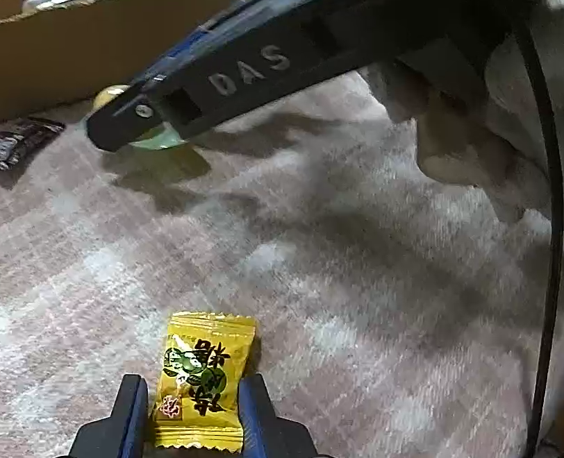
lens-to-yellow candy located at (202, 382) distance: 0.12 meters
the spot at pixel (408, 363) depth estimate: 0.14 meters
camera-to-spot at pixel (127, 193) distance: 0.18 meters
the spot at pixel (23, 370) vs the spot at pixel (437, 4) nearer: the spot at pixel (437, 4)
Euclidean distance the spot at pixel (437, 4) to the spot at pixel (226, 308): 0.12 meters
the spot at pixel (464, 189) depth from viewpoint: 0.21 meters
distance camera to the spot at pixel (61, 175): 0.18 meters
